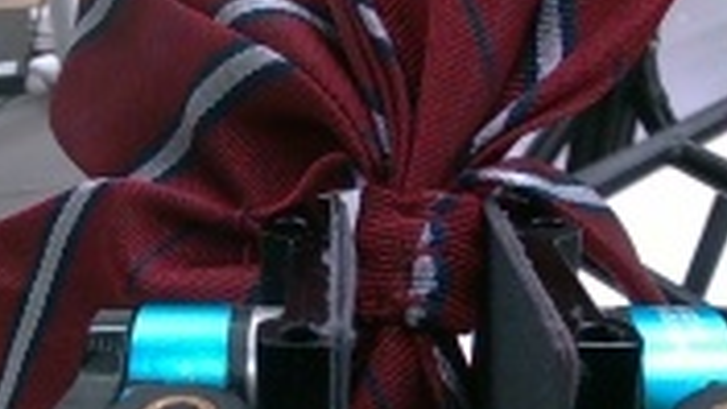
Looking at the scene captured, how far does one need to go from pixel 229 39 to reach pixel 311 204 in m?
0.021

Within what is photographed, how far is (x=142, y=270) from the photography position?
10.5 centimetres

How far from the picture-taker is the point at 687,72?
2161 mm

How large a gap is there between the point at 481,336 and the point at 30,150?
1.886 metres

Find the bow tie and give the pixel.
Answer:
[423, 10]

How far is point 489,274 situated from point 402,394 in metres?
0.016

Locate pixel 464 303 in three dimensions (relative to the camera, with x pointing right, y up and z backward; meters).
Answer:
(0.011, -0.011, -0.095)

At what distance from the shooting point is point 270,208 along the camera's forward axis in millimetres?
103

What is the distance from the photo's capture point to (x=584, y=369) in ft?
0.243

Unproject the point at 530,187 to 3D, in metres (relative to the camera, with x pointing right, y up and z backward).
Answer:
(0.018, 0.002, -0.099)

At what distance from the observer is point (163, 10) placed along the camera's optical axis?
108 millimetres

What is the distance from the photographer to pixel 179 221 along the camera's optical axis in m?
0.105

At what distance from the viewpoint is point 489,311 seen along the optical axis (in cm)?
9.2

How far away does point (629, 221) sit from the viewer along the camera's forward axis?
1.740ft
